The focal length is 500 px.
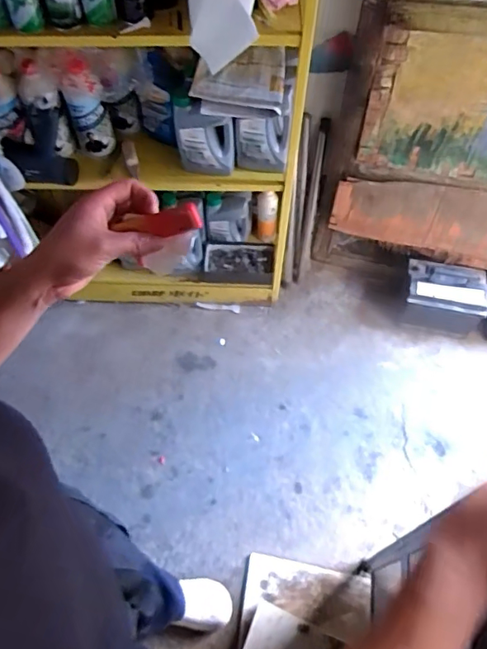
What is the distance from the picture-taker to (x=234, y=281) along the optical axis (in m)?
1.704

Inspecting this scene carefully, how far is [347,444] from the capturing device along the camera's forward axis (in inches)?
61.89

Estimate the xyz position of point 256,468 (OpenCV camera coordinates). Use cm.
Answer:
(3.6, 42.8, 154.1)

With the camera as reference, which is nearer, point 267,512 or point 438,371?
point 267,512

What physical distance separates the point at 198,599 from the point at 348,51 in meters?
1.458

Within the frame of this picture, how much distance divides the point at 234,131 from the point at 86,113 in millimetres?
371

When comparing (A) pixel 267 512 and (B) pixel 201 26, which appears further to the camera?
(A) pixel 267 512

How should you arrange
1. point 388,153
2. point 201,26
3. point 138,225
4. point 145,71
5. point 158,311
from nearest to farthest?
point 138,225 < point 201,26 < point 145,71 < point 388,153 < point 158,311

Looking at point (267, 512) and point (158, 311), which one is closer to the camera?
point (267, 512)

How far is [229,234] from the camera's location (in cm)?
167.3

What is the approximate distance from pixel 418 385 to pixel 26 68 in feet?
4.659

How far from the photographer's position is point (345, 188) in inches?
60.21

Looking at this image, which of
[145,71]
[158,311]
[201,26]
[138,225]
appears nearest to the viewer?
[138,225]

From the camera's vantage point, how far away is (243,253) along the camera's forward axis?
1.716 metres

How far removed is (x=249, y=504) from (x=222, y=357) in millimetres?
466

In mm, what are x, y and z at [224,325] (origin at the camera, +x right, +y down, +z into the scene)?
(-67, 2, 1785)

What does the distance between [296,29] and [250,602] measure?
4.457ft

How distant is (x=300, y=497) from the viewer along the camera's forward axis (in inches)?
58.88

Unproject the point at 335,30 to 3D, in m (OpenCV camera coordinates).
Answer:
(0.236, -0.755, 1.253)

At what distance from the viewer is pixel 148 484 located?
1.513 meters

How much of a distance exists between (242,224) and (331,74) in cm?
53.8

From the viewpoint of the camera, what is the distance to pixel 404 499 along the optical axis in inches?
58.61

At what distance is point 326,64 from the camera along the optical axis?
1.348 m
